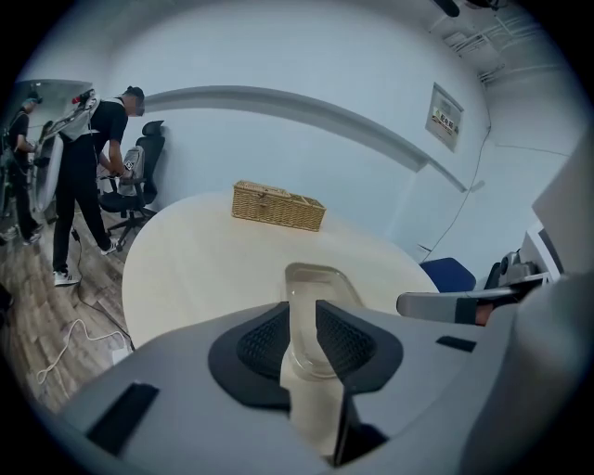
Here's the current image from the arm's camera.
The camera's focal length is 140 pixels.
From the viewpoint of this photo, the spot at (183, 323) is 12.5 cm away.
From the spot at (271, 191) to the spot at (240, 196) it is 9.3 cm.
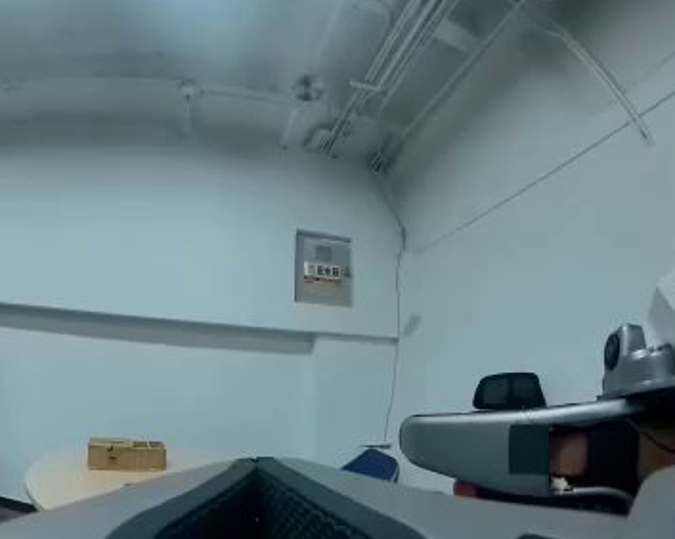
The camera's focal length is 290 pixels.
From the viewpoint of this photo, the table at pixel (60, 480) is 45.1 cm away.
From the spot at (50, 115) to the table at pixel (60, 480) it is 259.9 cm.
